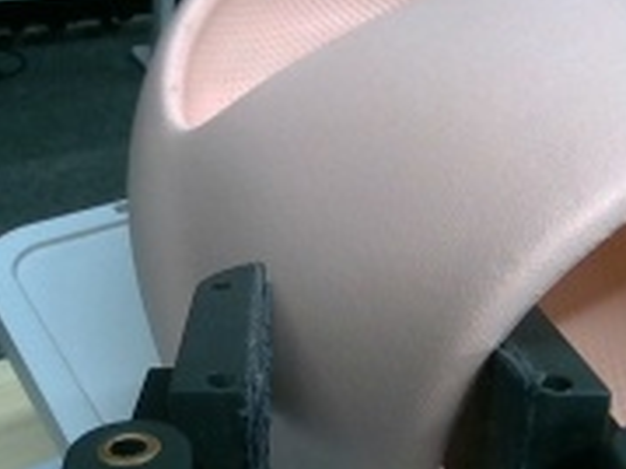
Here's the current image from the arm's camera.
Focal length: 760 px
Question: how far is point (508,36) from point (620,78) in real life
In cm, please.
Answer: Estimated: 1.9 cm.

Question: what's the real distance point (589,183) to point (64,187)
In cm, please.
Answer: Roughly 170.8 cm.

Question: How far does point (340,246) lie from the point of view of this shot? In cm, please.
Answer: That's 9.6 cm.

